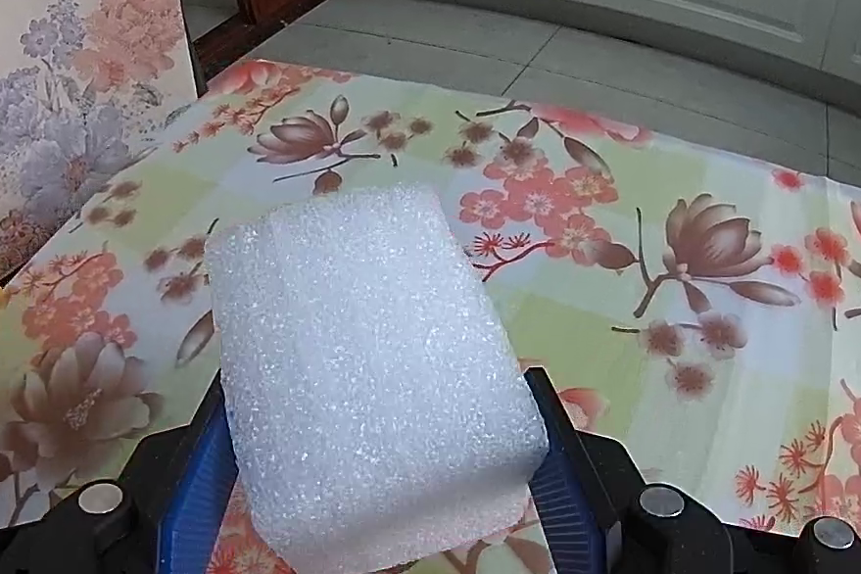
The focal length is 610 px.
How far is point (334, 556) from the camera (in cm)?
10.5
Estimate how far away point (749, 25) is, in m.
1.222
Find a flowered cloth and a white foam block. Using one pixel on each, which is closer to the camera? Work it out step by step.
Flowered cloth: at (792, 347), depth ≈ 19.4 cm
White foam block: at (384, 417), depth ≈ 9.6 cm
Compare the depths: 9.6 < 19.4
Answer: white foam block
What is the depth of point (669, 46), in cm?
142.3
